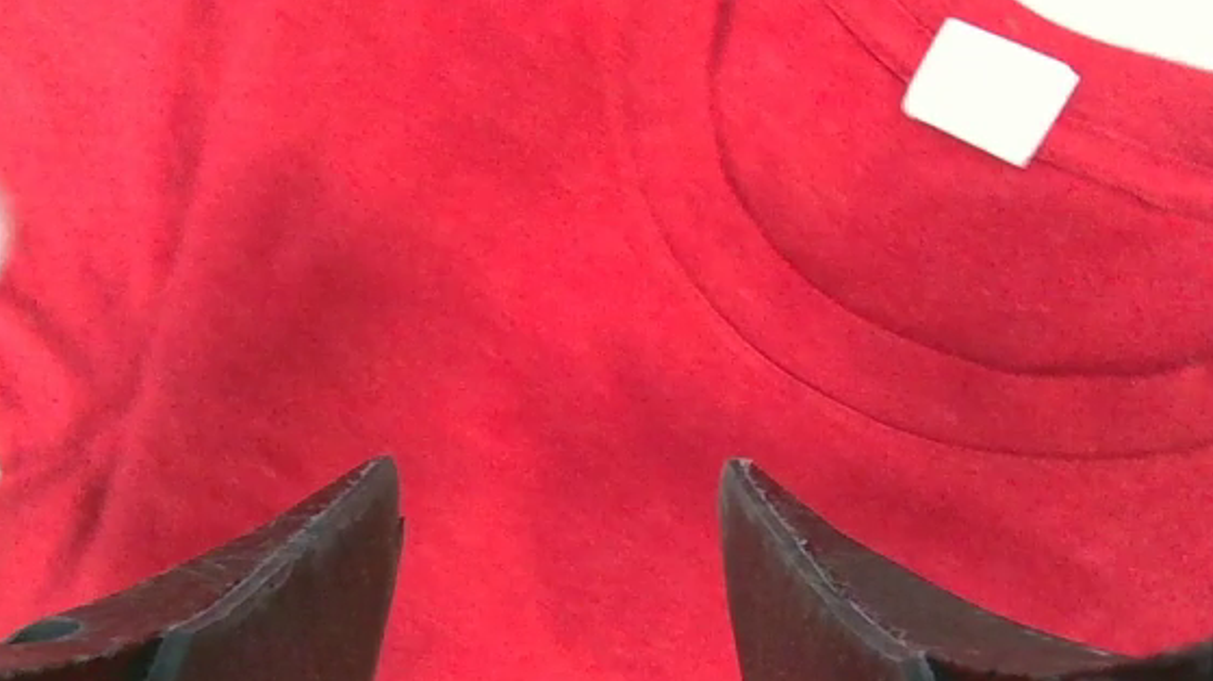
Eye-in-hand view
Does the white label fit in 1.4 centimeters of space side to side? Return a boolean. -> false
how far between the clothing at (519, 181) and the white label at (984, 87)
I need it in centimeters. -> 10.0 centimeters
